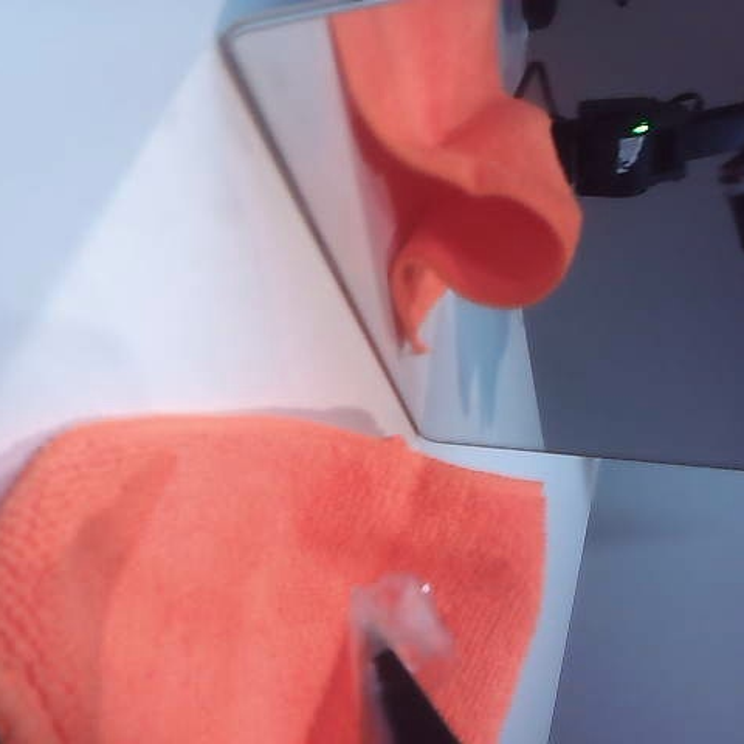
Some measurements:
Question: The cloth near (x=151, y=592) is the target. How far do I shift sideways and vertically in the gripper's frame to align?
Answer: Left by 0.015 m; down by 0.024 m.

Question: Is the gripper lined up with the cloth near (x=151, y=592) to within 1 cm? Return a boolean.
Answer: False

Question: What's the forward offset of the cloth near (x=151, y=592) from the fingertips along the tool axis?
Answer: Approximately 0.034 m.

